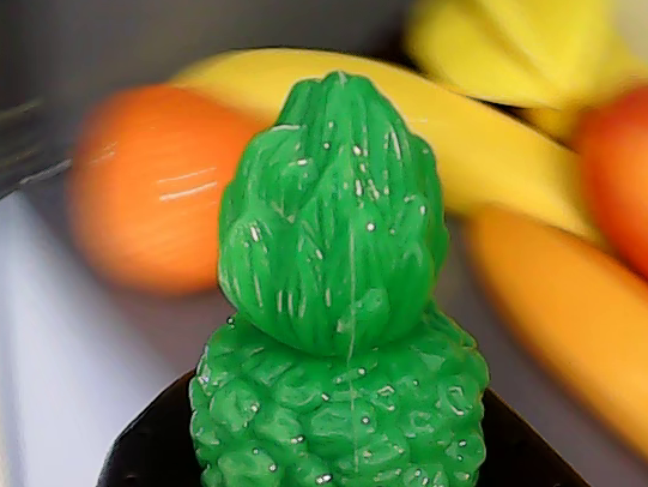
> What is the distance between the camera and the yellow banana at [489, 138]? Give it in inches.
Close to 8.9 in.
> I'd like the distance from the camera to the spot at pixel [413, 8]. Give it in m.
Looks like 0.291 m.
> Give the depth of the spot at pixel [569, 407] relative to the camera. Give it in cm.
That's 19.3 cm.
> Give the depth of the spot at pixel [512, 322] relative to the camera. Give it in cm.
About 20.4 cm.
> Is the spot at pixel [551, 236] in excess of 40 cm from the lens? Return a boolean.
False
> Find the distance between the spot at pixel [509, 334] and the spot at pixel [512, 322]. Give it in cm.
That's roughly 0.6 cm.
